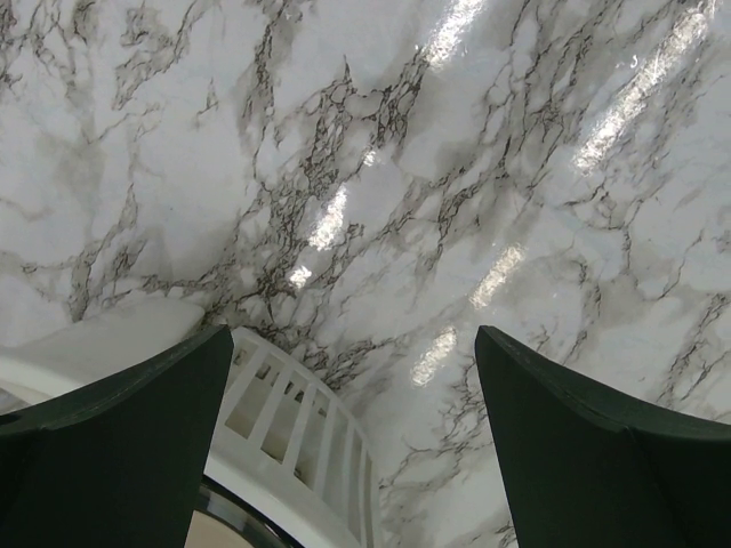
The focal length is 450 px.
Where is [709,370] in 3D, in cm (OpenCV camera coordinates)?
(25.4, 6.8, 32.8)

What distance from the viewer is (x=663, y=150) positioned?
28.7 centimetres

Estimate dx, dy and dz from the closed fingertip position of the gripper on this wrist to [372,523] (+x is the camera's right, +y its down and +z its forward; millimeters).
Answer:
(9, 131, 123)

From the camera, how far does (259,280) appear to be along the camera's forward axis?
13.21 inches

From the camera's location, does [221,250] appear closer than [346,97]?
No

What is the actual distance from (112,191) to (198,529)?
0.780ft

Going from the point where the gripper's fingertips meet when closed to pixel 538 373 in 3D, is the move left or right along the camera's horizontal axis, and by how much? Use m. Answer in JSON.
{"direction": "right", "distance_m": 0.044}

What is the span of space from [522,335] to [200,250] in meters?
0.248

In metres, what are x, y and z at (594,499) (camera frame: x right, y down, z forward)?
(0.036, 0.035, 0.071)

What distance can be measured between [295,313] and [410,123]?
0.525 feet

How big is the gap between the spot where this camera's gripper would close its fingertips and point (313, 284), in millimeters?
188

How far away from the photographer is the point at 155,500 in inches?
3.86

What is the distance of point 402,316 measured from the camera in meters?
0.335

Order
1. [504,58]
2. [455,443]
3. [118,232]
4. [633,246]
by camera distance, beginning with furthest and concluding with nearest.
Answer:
[455,443]
[118,232]
[633,246]
[504,58]

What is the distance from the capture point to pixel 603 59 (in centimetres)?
27.5

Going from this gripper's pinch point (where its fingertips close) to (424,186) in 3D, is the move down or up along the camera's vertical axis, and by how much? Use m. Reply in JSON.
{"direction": "up", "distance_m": 0.082}

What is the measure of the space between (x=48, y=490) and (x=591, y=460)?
84 millimetres

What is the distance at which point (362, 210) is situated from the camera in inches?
12.38

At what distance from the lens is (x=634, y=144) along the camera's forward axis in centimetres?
28.8

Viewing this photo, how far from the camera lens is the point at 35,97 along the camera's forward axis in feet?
1.016

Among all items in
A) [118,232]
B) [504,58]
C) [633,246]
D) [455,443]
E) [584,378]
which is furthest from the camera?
[455,443]

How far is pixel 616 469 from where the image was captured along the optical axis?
0.211 feet

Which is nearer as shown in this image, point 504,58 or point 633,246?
point 504,58

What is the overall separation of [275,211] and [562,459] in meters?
0.271

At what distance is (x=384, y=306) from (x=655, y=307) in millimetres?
194

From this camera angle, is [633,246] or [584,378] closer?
[584,378]

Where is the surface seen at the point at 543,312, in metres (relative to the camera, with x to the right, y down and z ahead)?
(0.127, 0.024, 0.325)
